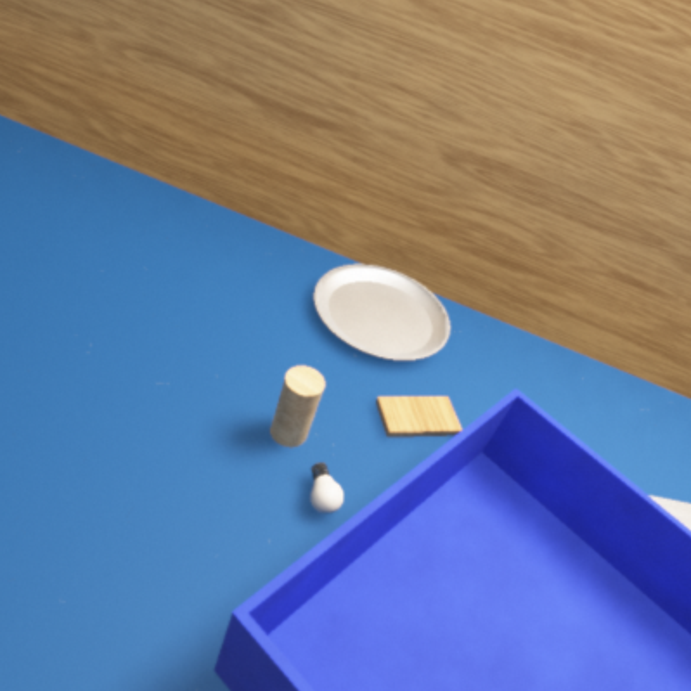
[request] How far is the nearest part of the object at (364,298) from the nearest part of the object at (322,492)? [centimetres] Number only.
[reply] 13.4
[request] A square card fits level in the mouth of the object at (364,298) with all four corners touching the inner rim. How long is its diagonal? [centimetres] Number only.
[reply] 13.0
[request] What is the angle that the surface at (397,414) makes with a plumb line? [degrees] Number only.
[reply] 90
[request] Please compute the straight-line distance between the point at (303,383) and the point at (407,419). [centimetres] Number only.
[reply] 11.3
